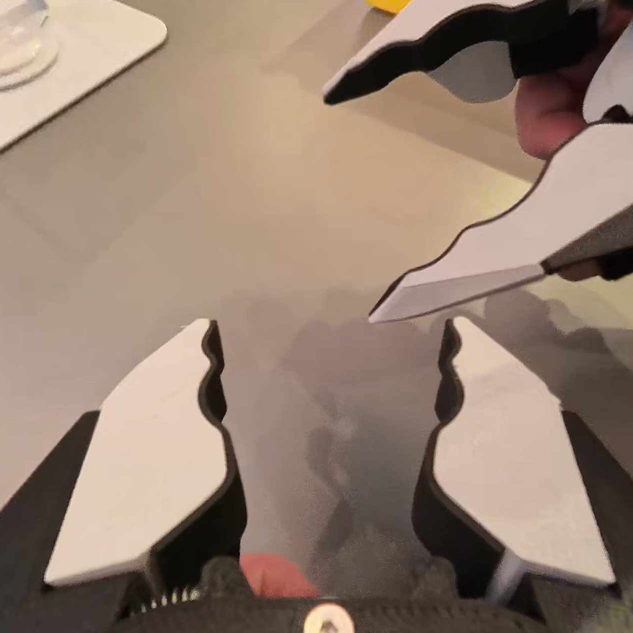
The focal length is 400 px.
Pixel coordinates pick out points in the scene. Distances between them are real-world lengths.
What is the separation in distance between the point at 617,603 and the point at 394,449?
0.441 feet

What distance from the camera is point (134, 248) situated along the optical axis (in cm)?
25.2

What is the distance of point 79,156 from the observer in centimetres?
29.7

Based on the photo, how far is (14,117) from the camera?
315 millimetres

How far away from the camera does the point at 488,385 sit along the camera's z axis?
3.61 inches

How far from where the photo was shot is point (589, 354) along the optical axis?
0.203 m

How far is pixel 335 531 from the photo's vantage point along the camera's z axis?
0.165 metres

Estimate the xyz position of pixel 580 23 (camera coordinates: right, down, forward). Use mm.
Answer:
(88, -96, 140)

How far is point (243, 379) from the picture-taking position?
0.204 metres

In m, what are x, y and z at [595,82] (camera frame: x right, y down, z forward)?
(0.094, -0.077, 0.140)

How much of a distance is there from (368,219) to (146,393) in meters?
0.195

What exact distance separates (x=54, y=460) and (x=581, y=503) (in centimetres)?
9.5

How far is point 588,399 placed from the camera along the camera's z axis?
0.623 ft

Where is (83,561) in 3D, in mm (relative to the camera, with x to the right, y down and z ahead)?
(-34, 37, 58)

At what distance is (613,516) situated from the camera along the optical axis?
6.1 centimetres
